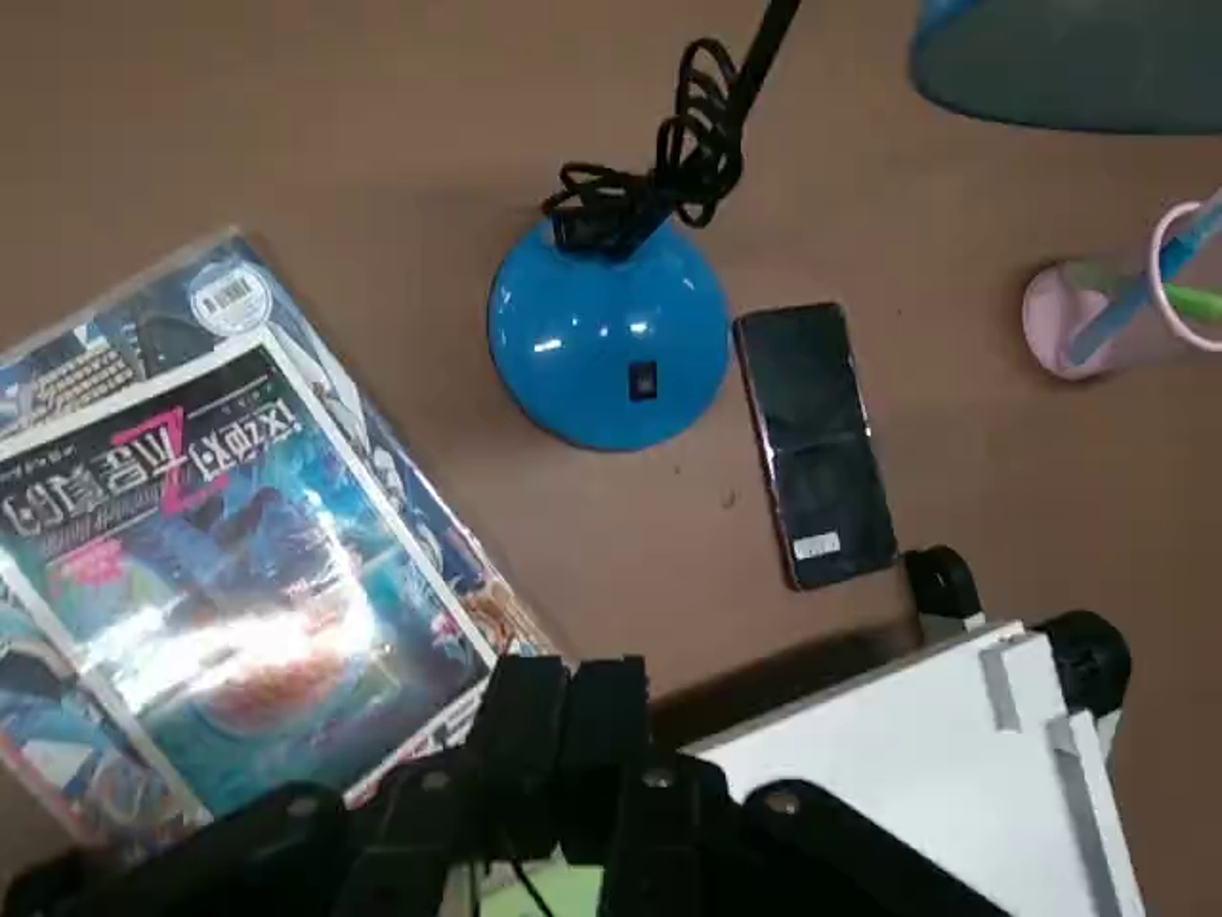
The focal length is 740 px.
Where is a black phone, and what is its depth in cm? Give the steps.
Position in the image: (795, 354)
Endpoints: (785, 308), (846, 578)
Span in pixels = sqrt((846 - 785)^2 + (578 - 308)^2) = 277 px
Physical span ≈ 16.7 cm
Distance = focal length * physical span / span in pixels = 740 * 16.7 / 277 = 44.6 cm
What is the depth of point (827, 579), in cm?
43.9
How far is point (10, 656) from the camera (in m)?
0.317
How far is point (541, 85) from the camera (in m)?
0.421
